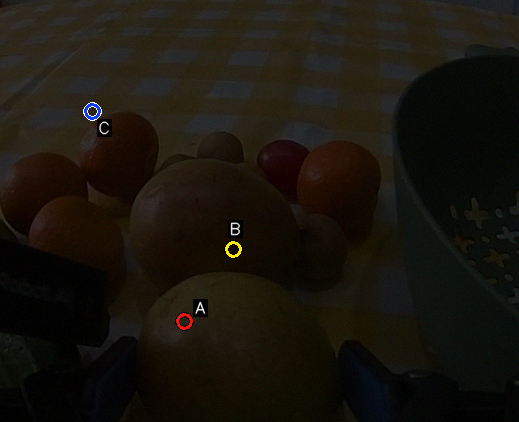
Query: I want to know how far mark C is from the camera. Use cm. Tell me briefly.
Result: About 33.2 cm from the camera.
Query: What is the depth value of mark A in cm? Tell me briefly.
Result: 11.6 cm, roughly.
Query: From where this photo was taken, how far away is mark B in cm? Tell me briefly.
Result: Somewhere near 16.9 cm.
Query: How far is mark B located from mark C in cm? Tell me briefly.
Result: Approximately 21.5 cm.
